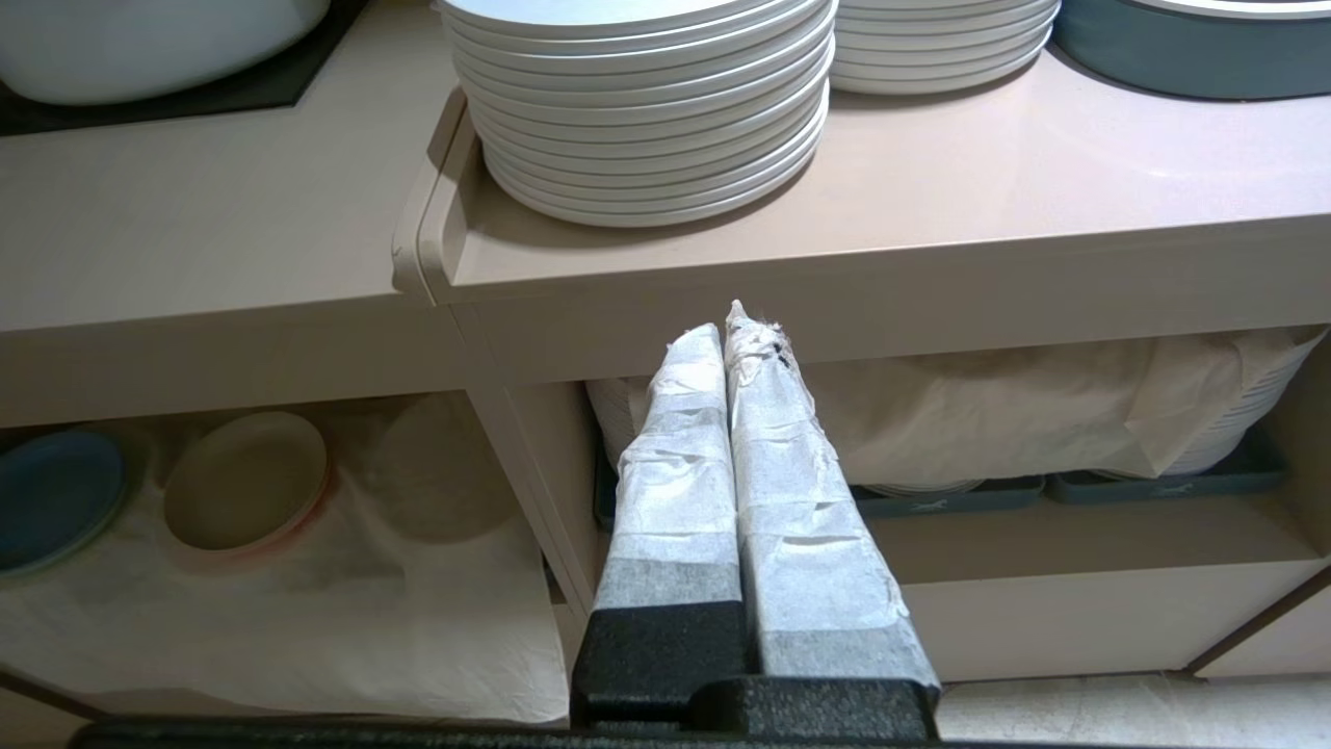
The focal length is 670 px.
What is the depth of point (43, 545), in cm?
79.7
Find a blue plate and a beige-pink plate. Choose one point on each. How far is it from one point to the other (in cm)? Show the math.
Blue plate: at (51, 499), depth ~ 83.8 cm
Beige-pink plate: at (245, 479), depth ~ 83.2 cm
Difference across the image ~ 25.4 cm
Depth difference = 83.8 - 83.2 = 0.6 cm
Straight-line distance = sqrt(difference across the image**2 + depth difference**2) = sqrt(25.4**2 + 0.6**2) = 25.4 cm
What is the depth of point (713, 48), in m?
0.327
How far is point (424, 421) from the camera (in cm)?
85.4
